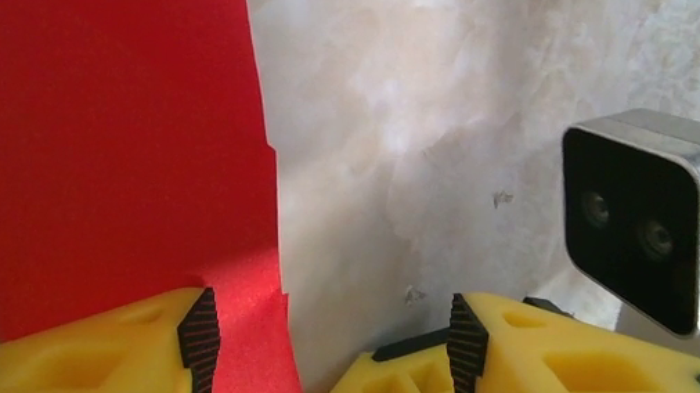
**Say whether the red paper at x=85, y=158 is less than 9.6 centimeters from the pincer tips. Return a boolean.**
True

